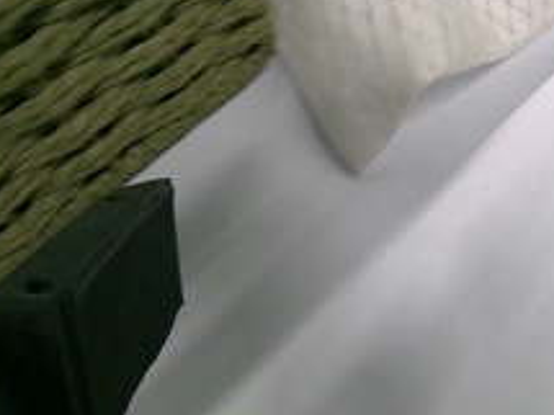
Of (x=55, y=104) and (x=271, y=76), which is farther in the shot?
(x=271, y=76)

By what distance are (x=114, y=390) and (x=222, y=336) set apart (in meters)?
0.063

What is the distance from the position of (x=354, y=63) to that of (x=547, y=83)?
0.198ft

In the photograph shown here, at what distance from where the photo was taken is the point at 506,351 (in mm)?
134

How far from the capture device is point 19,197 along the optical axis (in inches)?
5.29

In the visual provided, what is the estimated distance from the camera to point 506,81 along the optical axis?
0.524ft

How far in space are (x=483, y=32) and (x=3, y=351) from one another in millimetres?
147

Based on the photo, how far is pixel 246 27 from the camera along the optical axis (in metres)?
0.146

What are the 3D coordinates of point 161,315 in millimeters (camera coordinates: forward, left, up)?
(97, 19, -18)

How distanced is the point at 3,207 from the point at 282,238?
6.4 cm

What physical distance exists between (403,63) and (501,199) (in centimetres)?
4.6

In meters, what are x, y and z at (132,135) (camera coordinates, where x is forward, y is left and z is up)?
(0.144, 0.035, 0.018)

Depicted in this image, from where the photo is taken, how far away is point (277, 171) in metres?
0.156

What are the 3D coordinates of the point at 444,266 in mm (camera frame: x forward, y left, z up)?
(143, -44, -16)

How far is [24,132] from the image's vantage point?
12.3cm

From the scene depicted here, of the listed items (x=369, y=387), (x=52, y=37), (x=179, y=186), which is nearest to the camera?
(x=52, y=37)

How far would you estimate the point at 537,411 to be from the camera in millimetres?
129

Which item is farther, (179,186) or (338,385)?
(179,186)

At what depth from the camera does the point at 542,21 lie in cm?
16.5

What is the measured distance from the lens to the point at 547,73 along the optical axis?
159mm

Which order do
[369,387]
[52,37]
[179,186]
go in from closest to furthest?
[52,37]
[369,387]
[179,186]

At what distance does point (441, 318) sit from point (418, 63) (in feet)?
0.220
